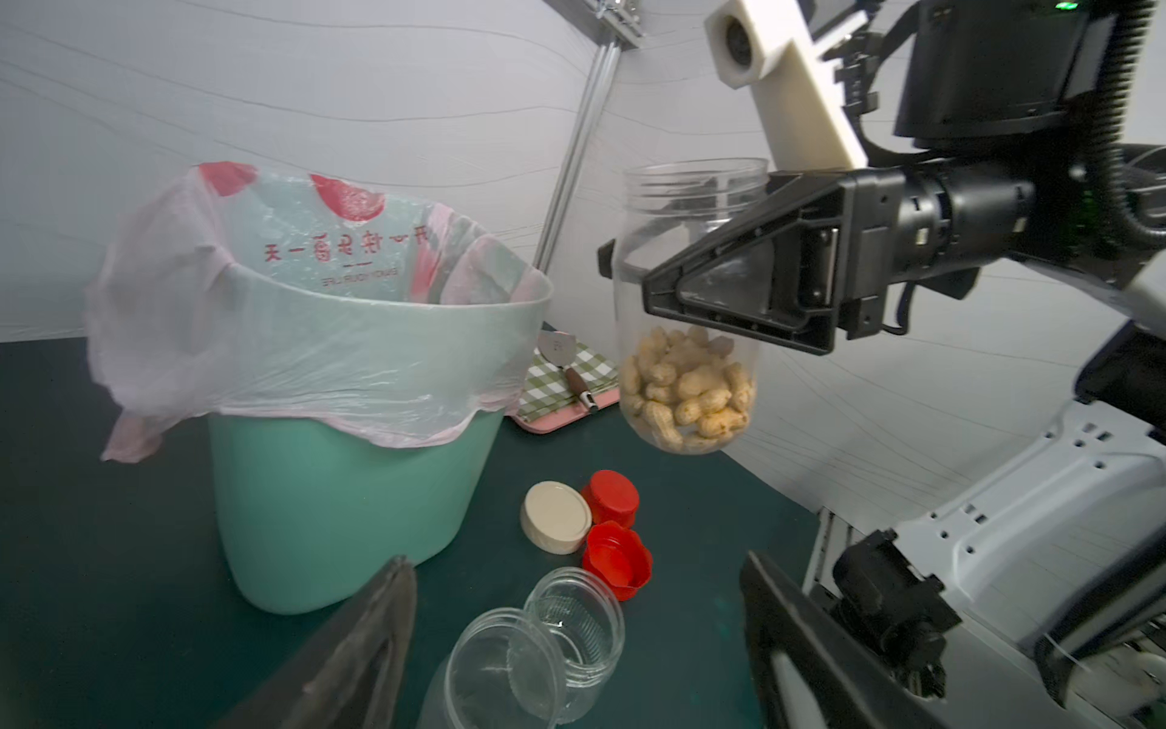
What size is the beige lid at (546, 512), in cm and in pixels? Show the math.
Physical size ≈ 7.6 cm
Edges: (523, 501), (586, 533)
Apparent size = √((586 − 523)² + (533 − 501)²) = 71 px
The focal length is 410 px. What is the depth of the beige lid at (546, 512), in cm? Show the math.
Distance = focal length × physical size / apparent size = 410 × 7.6 / 71 = 43.9 cm
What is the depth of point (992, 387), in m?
0.554
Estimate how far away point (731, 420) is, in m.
0.172
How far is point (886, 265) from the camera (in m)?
0.152
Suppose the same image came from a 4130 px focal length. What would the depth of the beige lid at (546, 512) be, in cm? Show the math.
Distance = focal length × physical size / apparent size = 4130 × 7.6 / 71 = 442.1 cm
